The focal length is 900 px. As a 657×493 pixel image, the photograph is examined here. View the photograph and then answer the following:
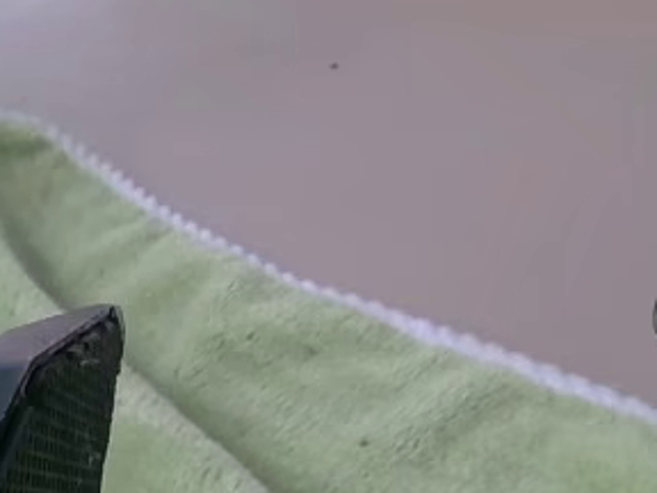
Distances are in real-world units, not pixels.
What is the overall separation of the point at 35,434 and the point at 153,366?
219mm

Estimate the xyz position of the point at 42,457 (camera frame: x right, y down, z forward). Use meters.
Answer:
(-0.024, 0.017, 0.073)

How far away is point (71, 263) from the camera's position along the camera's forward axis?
34.1 cm

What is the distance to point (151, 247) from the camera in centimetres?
34.3

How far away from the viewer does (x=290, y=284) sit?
316 millimetres

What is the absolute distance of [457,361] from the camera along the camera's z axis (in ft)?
0.897

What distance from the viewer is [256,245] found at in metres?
0.341

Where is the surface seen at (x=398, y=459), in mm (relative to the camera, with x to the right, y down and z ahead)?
(19, 58, 243)

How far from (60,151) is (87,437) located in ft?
1.077

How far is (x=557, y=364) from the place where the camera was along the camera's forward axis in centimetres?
26.8

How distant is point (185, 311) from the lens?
1.018 feet

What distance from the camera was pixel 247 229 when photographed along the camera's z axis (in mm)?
351

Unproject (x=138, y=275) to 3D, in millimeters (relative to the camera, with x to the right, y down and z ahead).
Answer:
(-70, 11, 330)

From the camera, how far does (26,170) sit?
1.274ft
